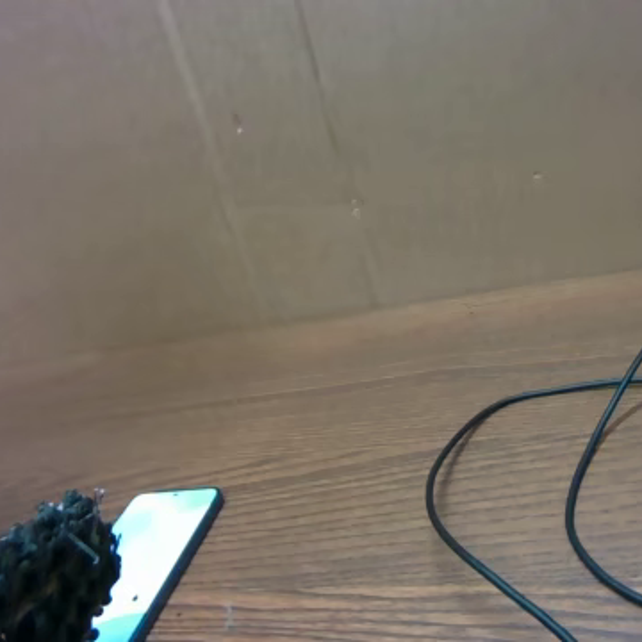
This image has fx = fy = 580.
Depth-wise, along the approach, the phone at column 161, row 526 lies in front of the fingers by 22.3 cm.
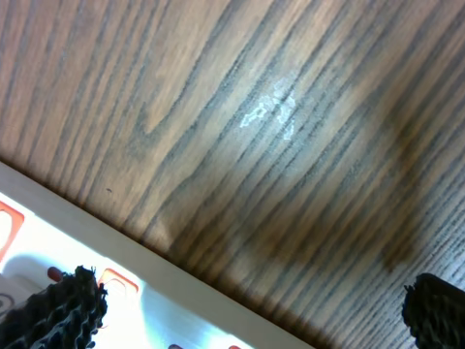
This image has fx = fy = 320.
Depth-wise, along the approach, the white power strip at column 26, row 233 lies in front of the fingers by 2.7 cm.
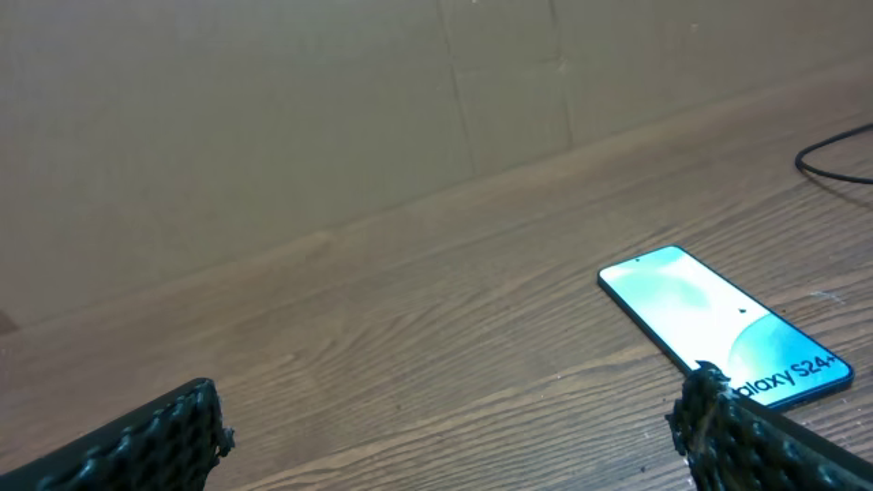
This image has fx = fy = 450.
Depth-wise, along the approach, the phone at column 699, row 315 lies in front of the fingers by 18.2 cm.
